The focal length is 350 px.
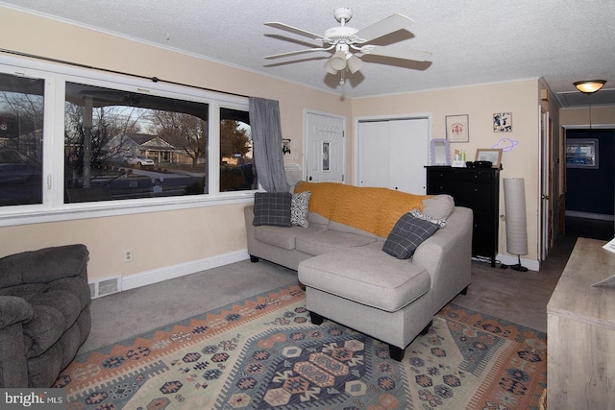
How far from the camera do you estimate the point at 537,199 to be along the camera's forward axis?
4422mm

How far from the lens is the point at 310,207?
14.3 ft

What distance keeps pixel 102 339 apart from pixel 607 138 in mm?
10827

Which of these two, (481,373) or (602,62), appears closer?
(481,373)

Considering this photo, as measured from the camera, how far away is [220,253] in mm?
4262

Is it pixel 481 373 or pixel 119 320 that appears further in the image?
pixel 119 320

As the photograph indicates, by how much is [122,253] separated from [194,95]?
1852 millimetres

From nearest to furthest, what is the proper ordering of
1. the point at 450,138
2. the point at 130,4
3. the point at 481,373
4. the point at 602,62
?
the point at 481,373 < the point at 130,4 < the point at 602,62 < the point at 450,138

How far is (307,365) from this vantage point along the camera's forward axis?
2.20m

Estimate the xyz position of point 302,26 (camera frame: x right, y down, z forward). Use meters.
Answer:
(-0.04, -1.51, 2.93)

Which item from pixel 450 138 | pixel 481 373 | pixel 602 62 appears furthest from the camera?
pixel 450 138

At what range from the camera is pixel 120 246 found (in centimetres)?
341

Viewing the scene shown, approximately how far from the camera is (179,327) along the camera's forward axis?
2676mm

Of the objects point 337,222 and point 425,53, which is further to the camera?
point 337,222

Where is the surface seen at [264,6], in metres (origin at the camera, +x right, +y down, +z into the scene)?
(-0.32, -1.47, 2.57)

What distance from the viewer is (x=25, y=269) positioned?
2.22 m

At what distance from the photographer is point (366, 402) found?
1857 millimetres

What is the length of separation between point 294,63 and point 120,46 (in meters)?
1.81

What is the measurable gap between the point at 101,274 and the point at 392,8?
11.2 feet

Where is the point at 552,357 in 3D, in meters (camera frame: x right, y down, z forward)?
(1.07, 0.67, 1.52)

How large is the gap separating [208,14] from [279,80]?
207 cm

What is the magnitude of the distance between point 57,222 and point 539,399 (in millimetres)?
3715

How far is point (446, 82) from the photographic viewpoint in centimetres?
476
